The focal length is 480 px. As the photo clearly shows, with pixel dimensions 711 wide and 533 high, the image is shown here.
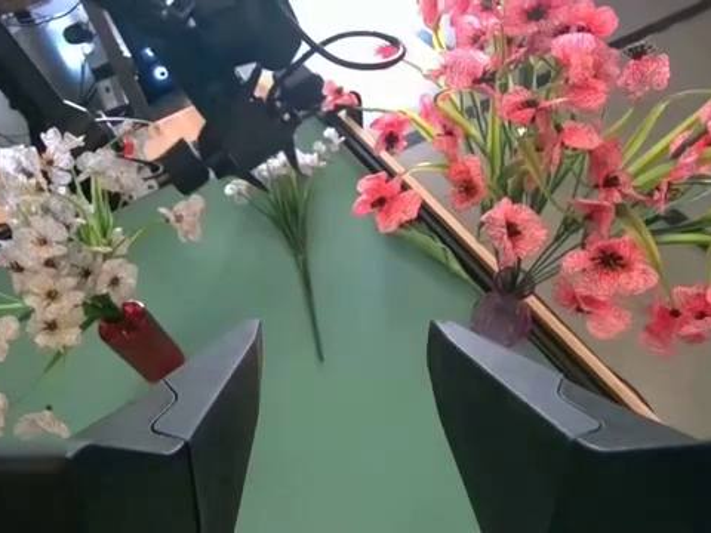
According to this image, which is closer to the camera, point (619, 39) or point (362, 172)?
point (362, 172)

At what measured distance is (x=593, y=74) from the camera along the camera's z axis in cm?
23.0

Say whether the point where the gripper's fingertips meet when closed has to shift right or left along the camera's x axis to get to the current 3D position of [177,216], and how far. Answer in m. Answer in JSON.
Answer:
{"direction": "left", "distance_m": 0.128}

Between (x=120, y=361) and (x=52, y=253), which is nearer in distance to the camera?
(x=52, y=253)

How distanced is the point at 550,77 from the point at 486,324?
0.30m

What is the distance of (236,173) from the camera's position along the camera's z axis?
19.44 inches

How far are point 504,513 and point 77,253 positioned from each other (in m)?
0.33

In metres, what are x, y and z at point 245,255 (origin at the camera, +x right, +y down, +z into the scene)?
(-0.150, -0.015, 0.638)

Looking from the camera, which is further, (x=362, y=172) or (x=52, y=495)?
(x=362, y=172)

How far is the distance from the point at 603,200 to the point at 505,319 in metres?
0.27

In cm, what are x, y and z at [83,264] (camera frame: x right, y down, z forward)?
(-19.2, -0.1, 32.1)

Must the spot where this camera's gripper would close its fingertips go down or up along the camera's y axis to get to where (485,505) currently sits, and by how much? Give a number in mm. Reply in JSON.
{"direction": "down", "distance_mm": 23}

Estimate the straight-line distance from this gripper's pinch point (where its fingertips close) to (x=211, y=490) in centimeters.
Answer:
5.0

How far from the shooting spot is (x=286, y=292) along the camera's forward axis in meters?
0.60

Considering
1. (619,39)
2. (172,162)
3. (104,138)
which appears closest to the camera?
(172,162)

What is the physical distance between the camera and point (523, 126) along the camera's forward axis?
0.806 ft

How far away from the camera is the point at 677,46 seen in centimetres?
224.1

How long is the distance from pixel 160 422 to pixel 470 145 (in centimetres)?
25.6

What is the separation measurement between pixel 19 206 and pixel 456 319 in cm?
44.7

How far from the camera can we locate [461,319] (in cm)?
57.2

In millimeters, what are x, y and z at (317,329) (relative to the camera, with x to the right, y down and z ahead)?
(-46, 75, 572)

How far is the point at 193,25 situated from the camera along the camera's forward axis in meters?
0.38

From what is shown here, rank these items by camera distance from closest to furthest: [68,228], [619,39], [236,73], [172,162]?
[68,228] < [236,73] < [172,162] < [619,39]

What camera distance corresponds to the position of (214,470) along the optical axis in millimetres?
68

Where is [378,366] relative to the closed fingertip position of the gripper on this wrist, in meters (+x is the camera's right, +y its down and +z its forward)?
(0.024, 0.094, 0.433)

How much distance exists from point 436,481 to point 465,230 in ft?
1.02

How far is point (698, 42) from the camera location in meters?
2.24
